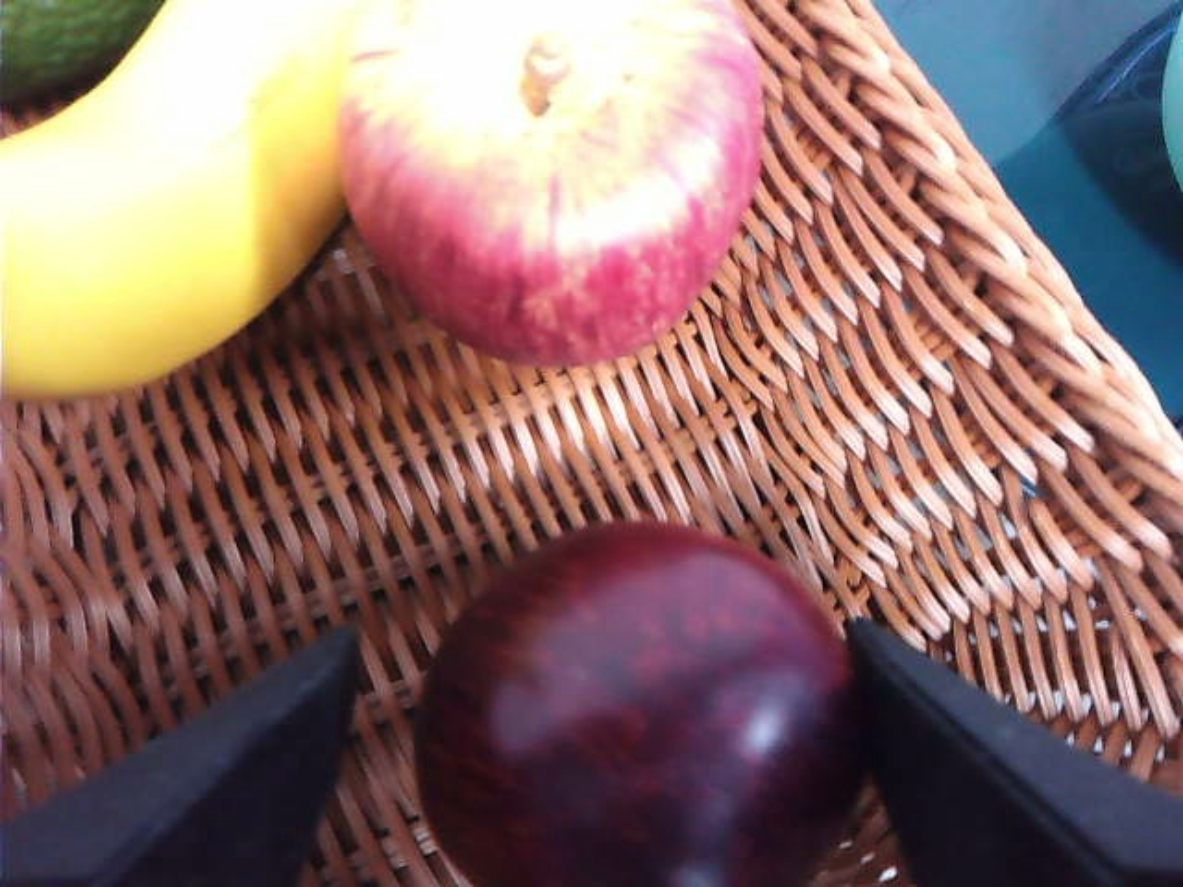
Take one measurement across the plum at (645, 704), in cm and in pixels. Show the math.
Real size ~ 5.7 cm
Edges: (420, 704), (856, 704)
Size in the image = 856 - 420 = 436 px
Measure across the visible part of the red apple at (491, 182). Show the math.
Real size ~ 6.3 cm
Edges: (344, 182), (756, 182)
Size in the image = 756 - 344 = 412 px
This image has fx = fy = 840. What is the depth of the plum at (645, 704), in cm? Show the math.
Distance = focal length * real size / size in the image = 840 * 5.7 / 436 = 11.0 cm
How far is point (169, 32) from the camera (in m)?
0.135
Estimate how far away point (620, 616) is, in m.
0.106
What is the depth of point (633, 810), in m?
0.097
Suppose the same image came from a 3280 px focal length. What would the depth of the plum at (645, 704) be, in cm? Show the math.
Distance = focal length * real size / size in the image = 3280 * 5.7 / 436 = 42.9 cm
